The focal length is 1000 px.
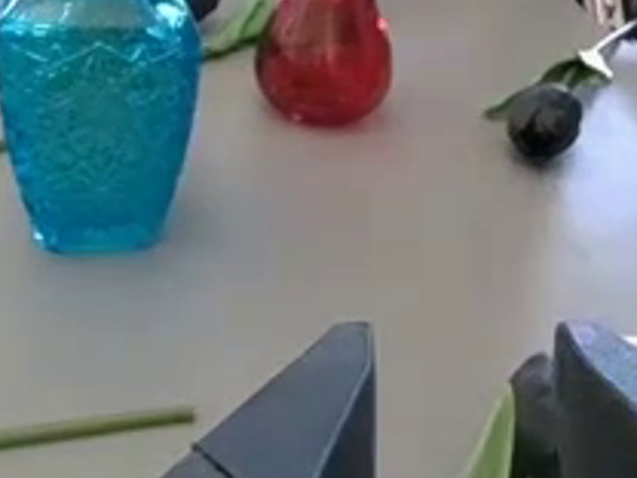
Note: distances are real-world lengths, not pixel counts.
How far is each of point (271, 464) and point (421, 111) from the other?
457mm

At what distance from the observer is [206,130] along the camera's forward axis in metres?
0.48

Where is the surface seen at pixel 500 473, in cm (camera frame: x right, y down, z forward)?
(4.8, 6.2, 26.0)

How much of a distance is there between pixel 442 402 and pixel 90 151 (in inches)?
5.76

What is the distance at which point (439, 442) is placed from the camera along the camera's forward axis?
1.017 ft

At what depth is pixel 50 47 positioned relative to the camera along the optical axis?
32.5 cm

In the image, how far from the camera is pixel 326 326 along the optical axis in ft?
1.17

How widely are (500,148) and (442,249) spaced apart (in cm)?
10.5

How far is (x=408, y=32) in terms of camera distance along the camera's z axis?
61.7cm

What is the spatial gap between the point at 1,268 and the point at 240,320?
9.0 centimetres

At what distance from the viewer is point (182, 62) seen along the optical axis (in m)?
0.34

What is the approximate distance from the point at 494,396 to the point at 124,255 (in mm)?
148

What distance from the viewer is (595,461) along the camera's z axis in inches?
3.56

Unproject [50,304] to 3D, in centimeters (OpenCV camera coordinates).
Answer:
(-9.2, 2.3, 35.1)

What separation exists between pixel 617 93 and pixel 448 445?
324mm

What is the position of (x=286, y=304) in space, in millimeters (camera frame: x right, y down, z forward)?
(-11, 24, 364)

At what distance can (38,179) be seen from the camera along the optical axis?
0.35 meters

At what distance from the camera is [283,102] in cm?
48.9
